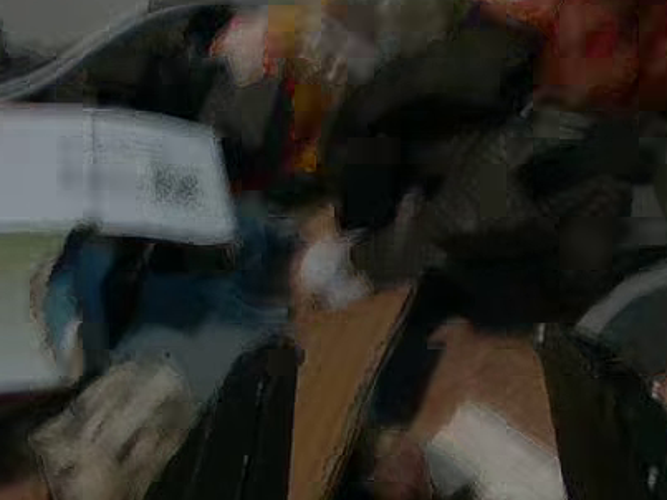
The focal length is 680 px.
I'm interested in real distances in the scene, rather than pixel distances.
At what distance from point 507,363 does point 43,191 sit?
0.516 ft

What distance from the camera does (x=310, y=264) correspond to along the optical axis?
26.4cm

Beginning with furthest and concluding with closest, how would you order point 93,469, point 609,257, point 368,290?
1. point 368,290
2. point 609,257
3. point 93,469

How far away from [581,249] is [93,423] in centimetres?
14.9

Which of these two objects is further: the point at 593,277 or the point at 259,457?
the point at 593,277

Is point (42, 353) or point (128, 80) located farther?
point (128, 80)

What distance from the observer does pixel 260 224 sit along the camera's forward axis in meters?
0.277

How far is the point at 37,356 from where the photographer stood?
19.2cm

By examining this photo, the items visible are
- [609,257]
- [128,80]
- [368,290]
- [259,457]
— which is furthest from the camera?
[128,80]

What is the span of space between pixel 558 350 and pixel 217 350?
0.153 metres

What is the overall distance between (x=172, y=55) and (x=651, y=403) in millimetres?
271

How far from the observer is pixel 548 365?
0.104m

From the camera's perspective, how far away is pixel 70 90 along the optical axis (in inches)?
11.97

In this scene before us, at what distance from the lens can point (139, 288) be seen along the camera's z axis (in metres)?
0.238

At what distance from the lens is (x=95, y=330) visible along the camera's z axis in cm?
21.4

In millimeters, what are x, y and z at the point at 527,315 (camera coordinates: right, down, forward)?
(68, 22, 230)

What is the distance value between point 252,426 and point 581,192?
0.161m

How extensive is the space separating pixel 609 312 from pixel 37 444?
17.2cm

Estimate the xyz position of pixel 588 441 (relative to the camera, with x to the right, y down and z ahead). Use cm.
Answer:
(3.4, 2.5, 8.7)

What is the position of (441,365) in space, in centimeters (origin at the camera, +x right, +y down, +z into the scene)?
(3.6, 3.8, 22.3)

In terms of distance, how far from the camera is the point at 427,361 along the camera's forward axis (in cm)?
22.4

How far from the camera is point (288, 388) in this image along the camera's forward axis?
0.321ft
